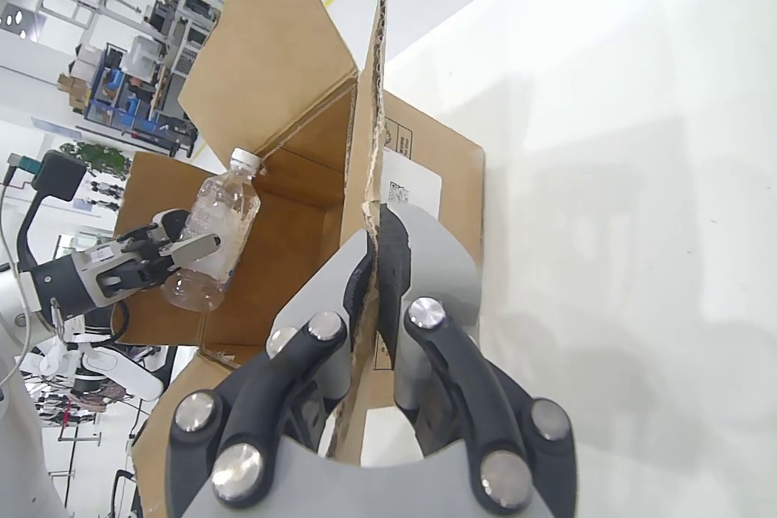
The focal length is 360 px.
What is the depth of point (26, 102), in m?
5.449
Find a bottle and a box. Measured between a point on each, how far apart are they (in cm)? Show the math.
Bottle: pixel (224, 209), depth ≈ 36.6 cm
Box: pixel (273, 84), depth ≈ 31.9 cm
Difference across the image ≈ 12.7 cm
Depth difference = 36.6 − 31.9 = 4.7 cm
Distance = √(difference across the image² + depth difference²) = √(12.7² + 4.7²) = 13.5 cm
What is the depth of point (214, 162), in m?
3.977
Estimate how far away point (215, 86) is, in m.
0.369
